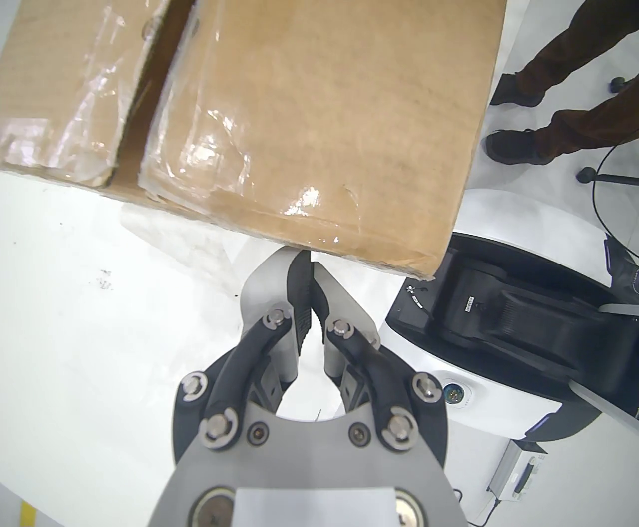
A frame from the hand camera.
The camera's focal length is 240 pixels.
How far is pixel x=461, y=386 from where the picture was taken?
20.3 in
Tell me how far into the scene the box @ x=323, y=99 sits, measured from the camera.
3.5 in
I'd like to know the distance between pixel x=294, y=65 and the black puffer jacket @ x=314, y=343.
No black puffer jacket in view
